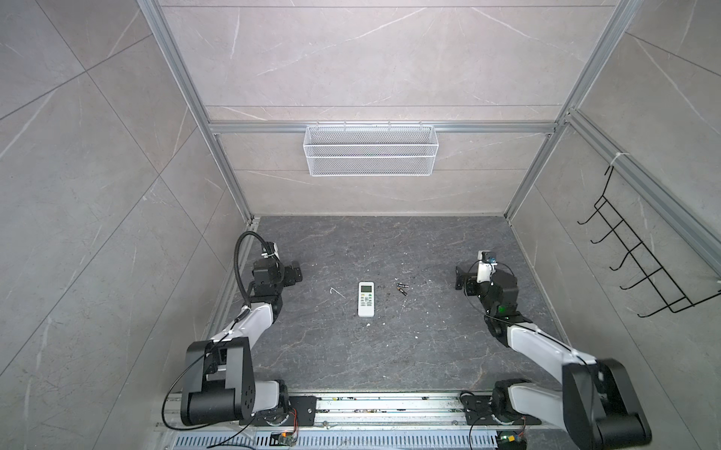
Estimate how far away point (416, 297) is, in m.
0.975
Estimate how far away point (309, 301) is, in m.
0.965
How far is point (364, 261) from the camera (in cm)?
107.7
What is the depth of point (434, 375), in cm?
81.5
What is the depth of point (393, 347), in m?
0.864
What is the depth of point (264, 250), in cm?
76.5
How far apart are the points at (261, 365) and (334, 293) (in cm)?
31.8
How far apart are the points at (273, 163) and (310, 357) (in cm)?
71.7
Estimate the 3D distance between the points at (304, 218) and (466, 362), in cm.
84.5
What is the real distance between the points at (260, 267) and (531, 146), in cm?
101.8
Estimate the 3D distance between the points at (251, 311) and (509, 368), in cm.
75.8
